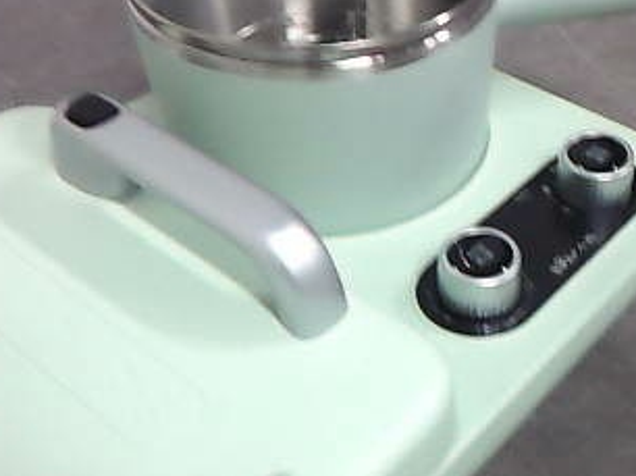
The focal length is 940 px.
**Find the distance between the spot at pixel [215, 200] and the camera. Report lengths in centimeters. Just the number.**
33.3

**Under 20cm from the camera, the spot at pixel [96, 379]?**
no

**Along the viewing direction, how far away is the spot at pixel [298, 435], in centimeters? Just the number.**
30.2

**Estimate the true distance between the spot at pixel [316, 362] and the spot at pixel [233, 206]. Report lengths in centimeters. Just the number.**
6.1

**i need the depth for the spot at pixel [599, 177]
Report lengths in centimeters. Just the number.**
39.4

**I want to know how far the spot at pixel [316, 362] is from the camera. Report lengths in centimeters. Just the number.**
32.3

